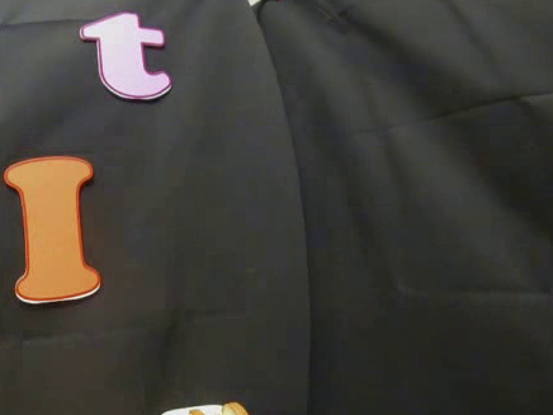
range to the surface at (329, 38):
36 inches.
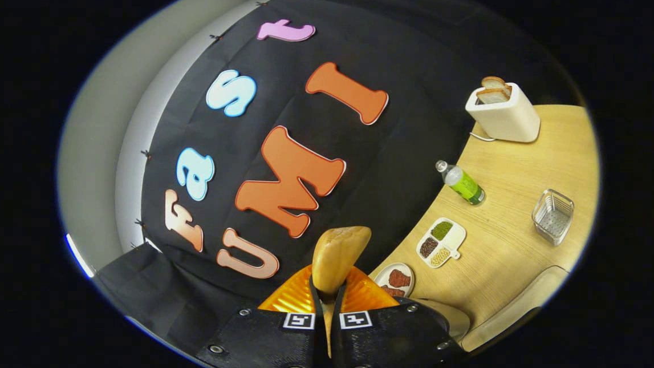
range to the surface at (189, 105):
23 inches.
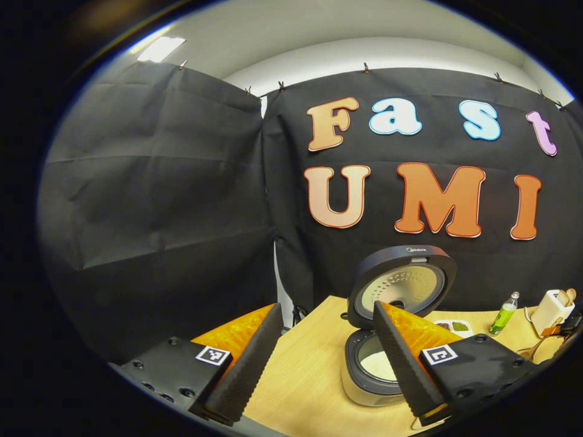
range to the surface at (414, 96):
23 inches.
